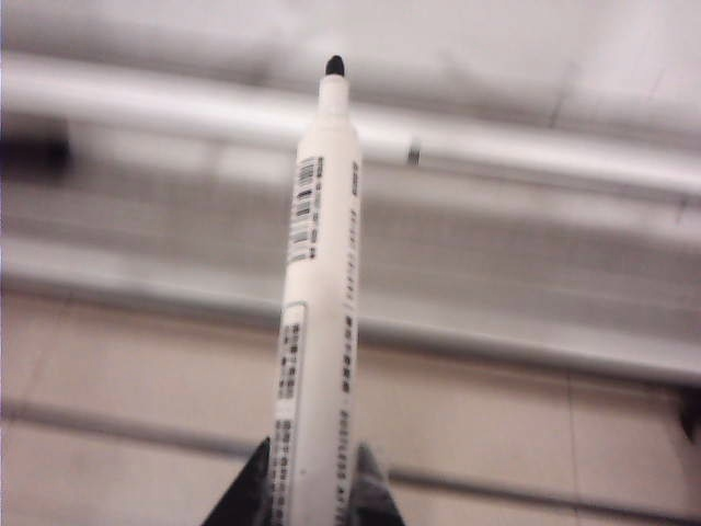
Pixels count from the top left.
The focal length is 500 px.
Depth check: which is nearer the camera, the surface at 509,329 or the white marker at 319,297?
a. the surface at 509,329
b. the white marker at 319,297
b. the white marker at 319,297
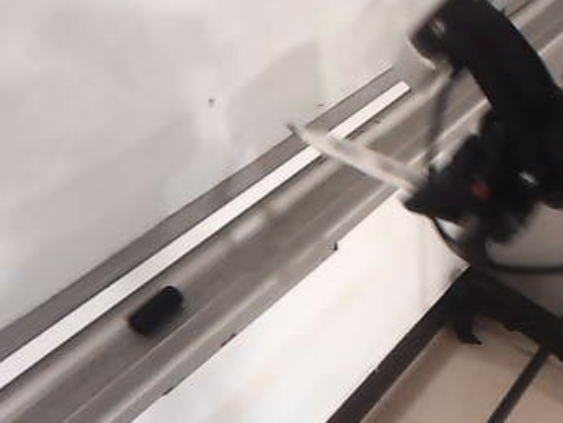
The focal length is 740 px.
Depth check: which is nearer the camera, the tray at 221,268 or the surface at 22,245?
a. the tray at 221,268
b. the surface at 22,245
b. the surface at 22,245
